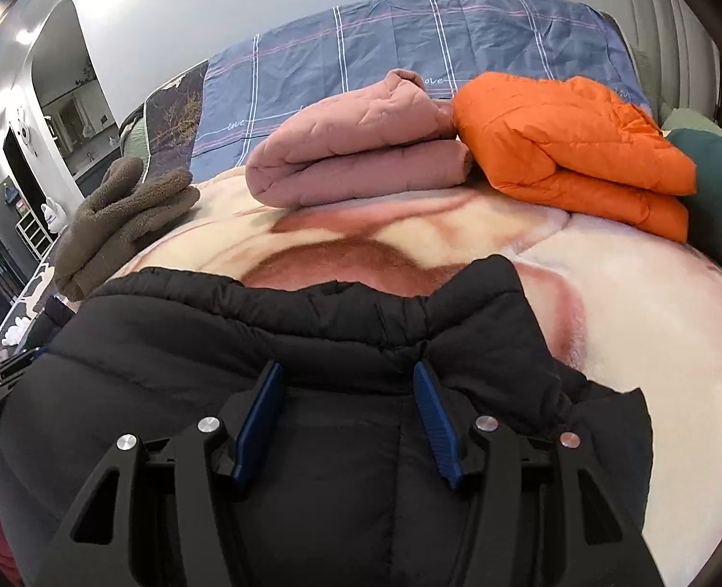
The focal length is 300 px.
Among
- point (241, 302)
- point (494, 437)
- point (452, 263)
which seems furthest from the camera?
point (452, 263)

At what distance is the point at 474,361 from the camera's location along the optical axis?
0.11 meters

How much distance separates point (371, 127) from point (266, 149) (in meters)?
0.10

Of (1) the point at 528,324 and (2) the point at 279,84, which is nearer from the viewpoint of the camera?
(1) the point at 528,324

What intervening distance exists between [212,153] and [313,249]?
33.32 inches

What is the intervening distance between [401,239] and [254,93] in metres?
0.91

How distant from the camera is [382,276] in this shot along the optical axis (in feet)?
0.61

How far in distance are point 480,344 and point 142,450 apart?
0.413 ft

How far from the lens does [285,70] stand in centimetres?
73.0

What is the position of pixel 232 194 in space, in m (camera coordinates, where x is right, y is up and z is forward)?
(-0.254, 0.197, 0.521)

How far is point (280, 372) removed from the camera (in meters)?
0.12

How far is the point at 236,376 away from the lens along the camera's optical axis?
13.2 centimetres

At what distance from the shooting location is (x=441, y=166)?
23.5 centimetres

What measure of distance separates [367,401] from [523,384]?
0.220 feet

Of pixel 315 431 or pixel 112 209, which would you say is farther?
pixel 112 209

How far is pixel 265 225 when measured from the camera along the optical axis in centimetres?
27.7

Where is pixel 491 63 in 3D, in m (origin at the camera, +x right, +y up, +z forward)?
(0.375, 0.653, 0.585)

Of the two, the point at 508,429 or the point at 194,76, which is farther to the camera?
the point at 194,76

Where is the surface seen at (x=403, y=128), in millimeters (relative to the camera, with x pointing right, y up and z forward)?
(38, 144, 227)

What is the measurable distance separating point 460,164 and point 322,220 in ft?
0.44

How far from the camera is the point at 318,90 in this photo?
2.397ft

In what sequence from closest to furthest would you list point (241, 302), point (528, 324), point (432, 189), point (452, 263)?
point (528, 324), point (241, 302), point (452, 263), point (432, 189)

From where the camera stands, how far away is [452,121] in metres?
0.25
